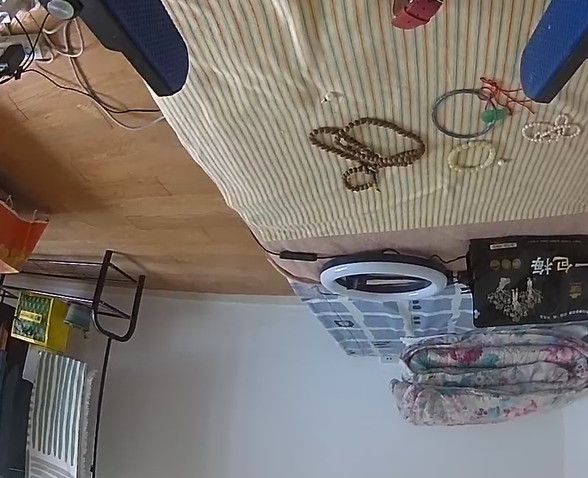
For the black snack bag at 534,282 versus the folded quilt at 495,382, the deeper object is the folded quilt.
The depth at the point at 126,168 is 117.5 cm.
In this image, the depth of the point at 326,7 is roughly 29.4 cm.
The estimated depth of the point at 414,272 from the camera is 68.9 cm.
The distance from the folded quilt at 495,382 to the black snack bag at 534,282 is 79.4 cm.
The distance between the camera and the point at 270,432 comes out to 178.8 cm.
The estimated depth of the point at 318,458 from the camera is 167.6 cm.
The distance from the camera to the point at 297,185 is 53.8 cm.
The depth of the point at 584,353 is 108.4 cm.
